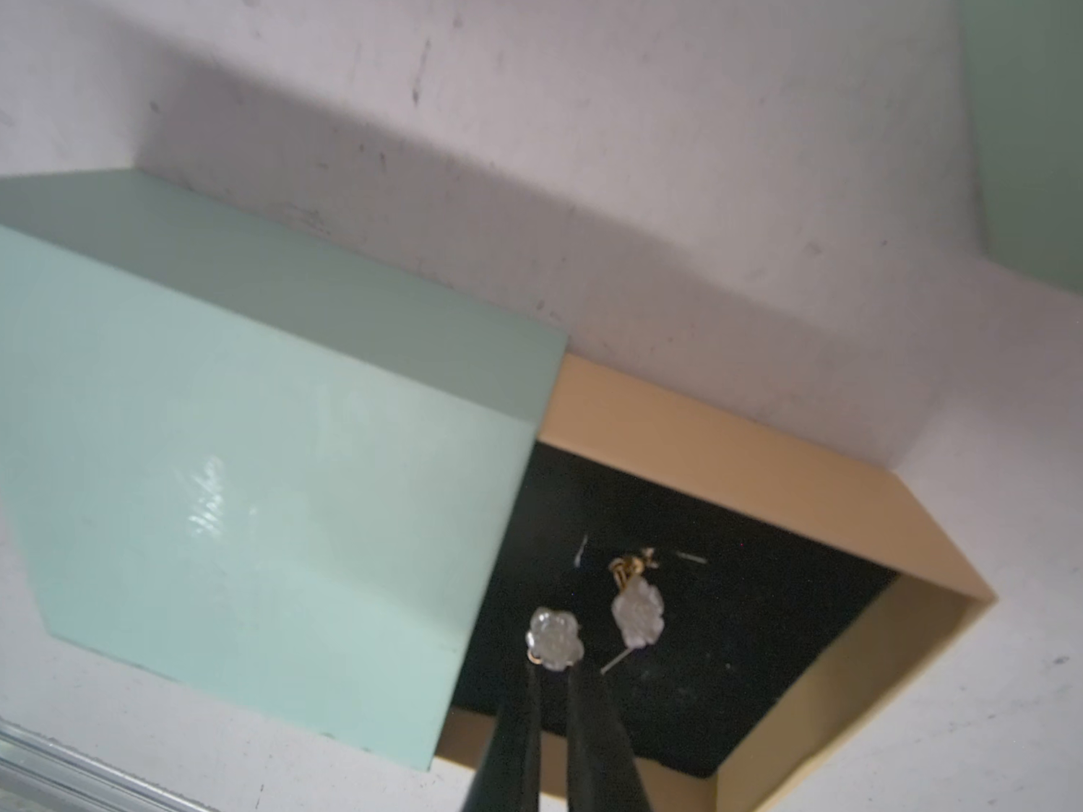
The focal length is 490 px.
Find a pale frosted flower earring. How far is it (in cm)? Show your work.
Location: (553, 640)
Edges: (526, 639), (579, 639)
Apparent size = 579 - 526 = 53 px
Real size ≈ 1.2 cm
Distance = focal length × real size / apparent size = 490 × 1.2 / 53 = 11.1 cm
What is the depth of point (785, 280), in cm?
8.4
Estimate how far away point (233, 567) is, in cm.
9.1
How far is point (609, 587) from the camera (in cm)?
10.5
